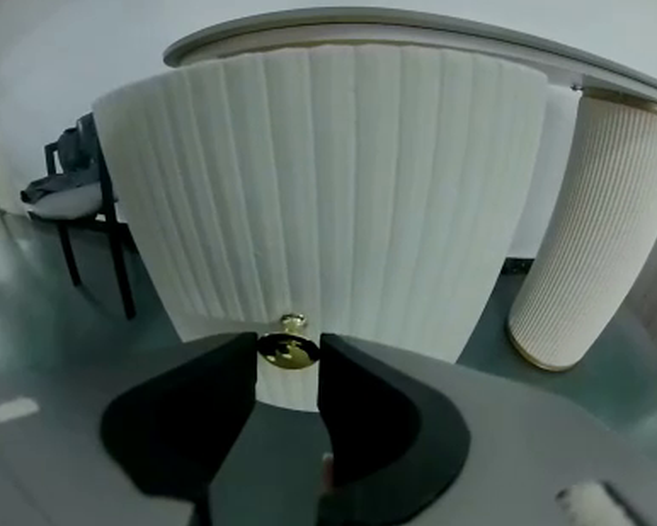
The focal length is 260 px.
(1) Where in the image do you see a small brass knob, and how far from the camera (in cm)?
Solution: x=286, y=351, 9.6 cm
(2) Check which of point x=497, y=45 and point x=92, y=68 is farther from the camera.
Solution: point x=92, y=68
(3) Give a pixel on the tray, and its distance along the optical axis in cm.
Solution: not in the image
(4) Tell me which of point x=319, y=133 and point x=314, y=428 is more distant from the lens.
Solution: point x=314, y=428
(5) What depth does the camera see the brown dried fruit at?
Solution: not in this picture
